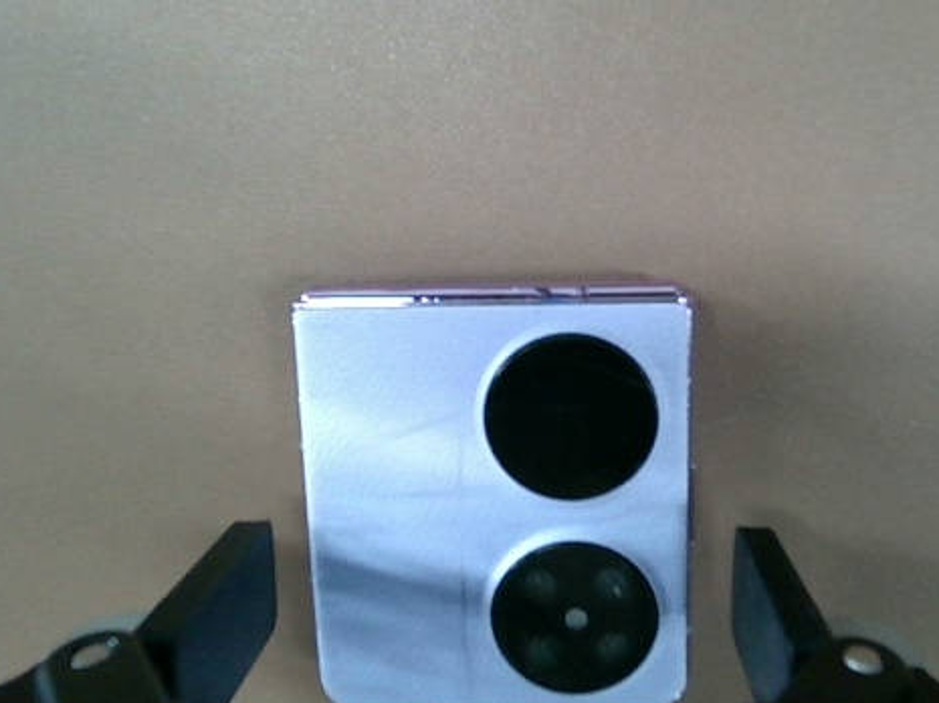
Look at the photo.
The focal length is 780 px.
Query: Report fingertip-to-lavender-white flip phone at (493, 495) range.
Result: approx. 1.9 centimeters
